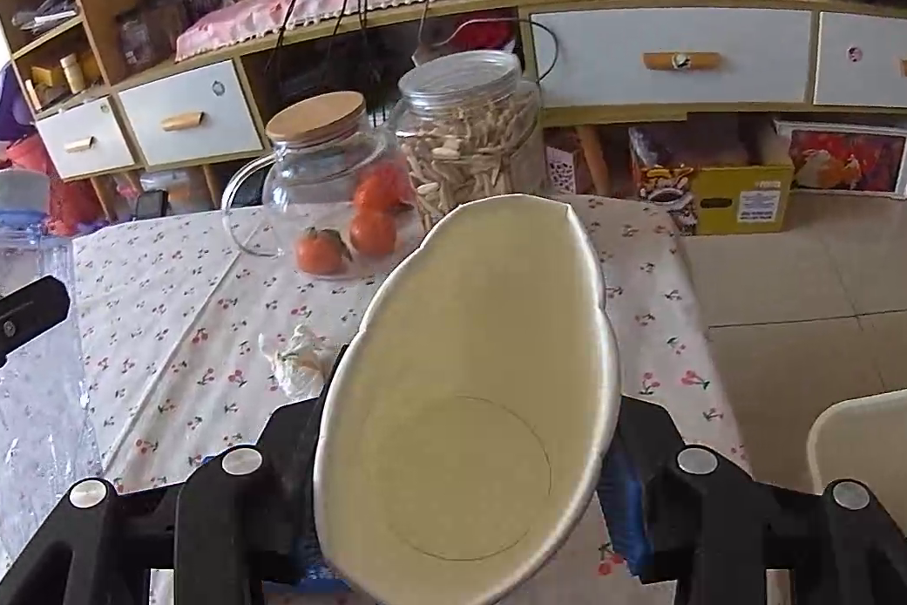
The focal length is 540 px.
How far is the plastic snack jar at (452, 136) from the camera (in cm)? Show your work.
Physical size ≈ 10.4 cm
Endpoints: (400, 153), (540, 109)
Size in the image = sqrt((540 - 400)^2 + (153 - 109)^2) = 147 px
Depth = focal length * physical size / size in the image = 540 * 10.4 / 147 = 38.2 cm
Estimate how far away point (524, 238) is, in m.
0.108
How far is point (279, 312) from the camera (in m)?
0.413
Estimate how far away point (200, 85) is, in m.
0.967
